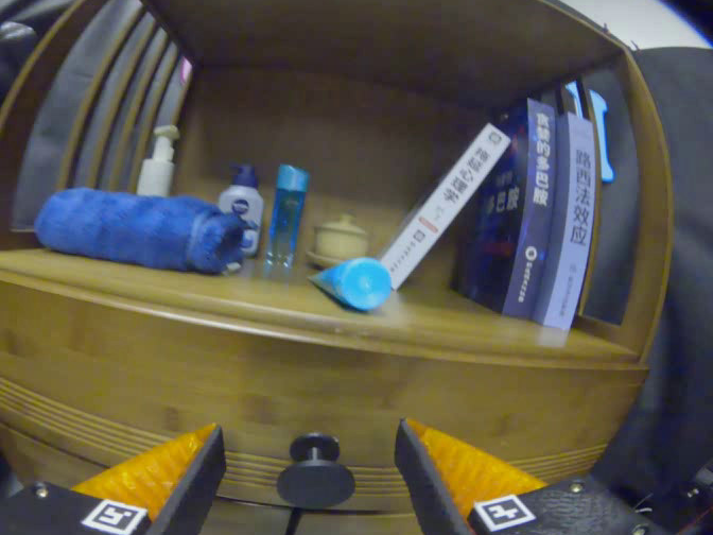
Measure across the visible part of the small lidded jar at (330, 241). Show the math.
Real size ≈ 6.9 cm
Edge pixels: (312, 247), (366, 232)
Apparent size = sqrt((366 - 312)^2 + (247 - 232)^2) = 56 px
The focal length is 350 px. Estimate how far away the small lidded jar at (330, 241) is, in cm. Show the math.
Distance from the camera = focal length * real size / apparent size = 350 * 6.9 / 56 = 43.1 cm
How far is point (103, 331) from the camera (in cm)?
15.6
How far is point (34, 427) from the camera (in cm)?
15.8
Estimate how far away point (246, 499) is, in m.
0.174
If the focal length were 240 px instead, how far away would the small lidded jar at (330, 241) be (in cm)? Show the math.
Distance from the camera = focal length * real size / apparent size = 240 * 6.9 / 56 = 29.6 cm
